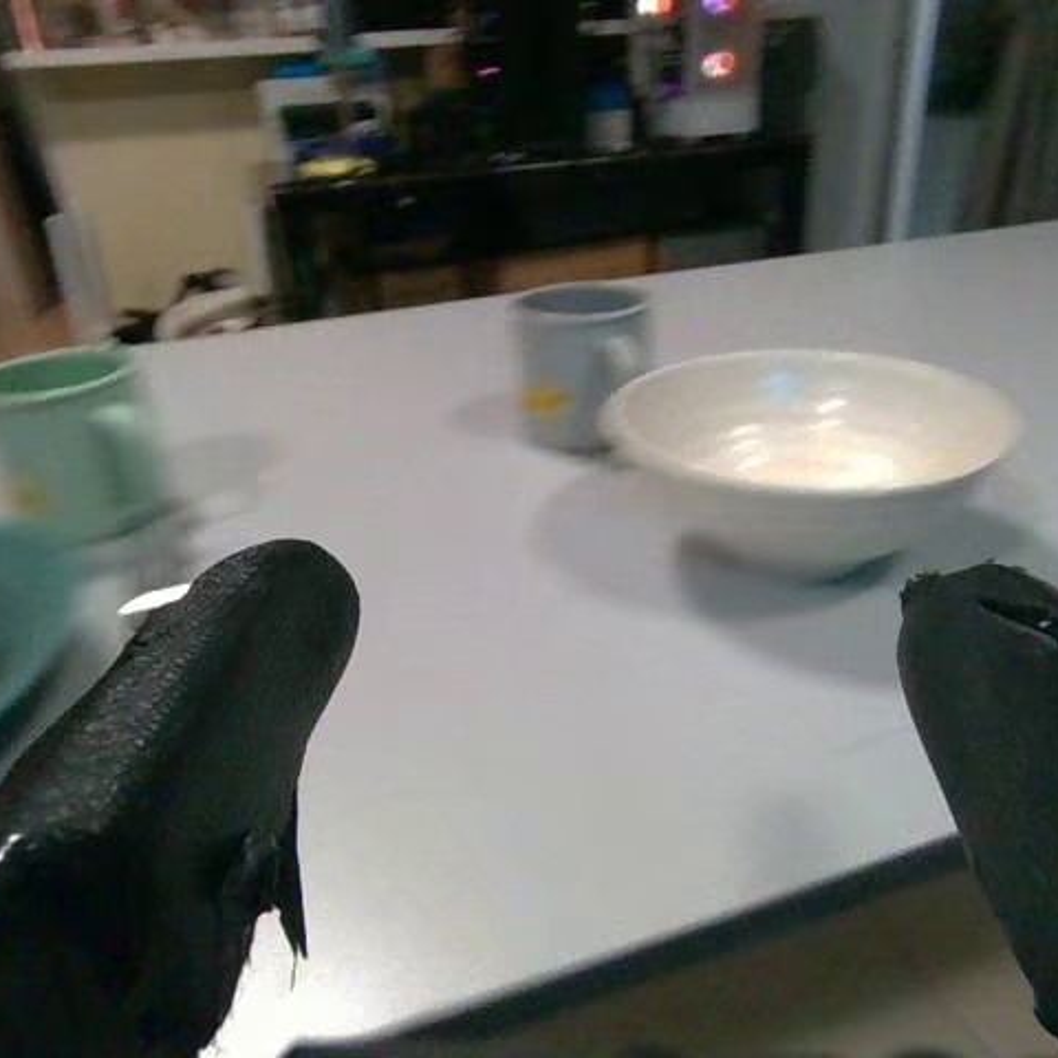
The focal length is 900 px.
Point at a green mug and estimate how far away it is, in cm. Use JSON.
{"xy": [67, 439], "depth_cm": 38.0}
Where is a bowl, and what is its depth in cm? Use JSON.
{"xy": [814, 444], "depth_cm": 39.9}
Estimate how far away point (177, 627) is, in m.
0.075
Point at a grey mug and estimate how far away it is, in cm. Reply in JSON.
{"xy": [576, 366], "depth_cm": 44.4}
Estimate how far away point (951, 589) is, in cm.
8.8
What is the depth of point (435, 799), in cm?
26.5
